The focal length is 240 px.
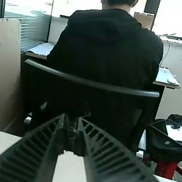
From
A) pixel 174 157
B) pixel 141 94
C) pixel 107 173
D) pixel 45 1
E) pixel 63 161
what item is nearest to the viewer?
pixel 107 173

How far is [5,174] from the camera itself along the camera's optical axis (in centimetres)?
8.6

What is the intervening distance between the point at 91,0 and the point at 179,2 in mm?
792

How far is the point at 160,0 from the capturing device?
220.6 cm

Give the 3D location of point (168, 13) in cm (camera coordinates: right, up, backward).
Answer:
(70.6, 71.3, -225.6)

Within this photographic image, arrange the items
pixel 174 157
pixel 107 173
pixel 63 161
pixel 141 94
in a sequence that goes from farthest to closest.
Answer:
pixel 174 157 → pixel 141 94 → pixel 63 161 → pixel 107 173

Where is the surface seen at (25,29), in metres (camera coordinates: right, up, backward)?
(-0.493, 0.465, -1.808)

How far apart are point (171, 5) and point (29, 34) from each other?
130.2cm

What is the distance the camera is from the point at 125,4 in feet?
3.51

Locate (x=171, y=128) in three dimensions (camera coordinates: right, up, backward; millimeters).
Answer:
(532, -248, -1658)

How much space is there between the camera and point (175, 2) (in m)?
2.21

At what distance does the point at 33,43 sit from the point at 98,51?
118.4cm

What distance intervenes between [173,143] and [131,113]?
78.4 cm

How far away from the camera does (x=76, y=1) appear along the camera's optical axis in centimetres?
233.0

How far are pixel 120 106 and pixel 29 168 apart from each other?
740 millimetres

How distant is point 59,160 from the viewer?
62.7cm

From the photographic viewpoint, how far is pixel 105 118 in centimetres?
86.6

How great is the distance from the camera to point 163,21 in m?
2.29

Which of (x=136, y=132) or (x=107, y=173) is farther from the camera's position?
(x=136, y=132)

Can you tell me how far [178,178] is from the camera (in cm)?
195.4

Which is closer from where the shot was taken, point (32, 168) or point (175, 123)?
point (32, 168)

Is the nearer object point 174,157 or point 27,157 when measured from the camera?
point 27,157

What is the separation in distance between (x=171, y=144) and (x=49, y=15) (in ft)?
5.02
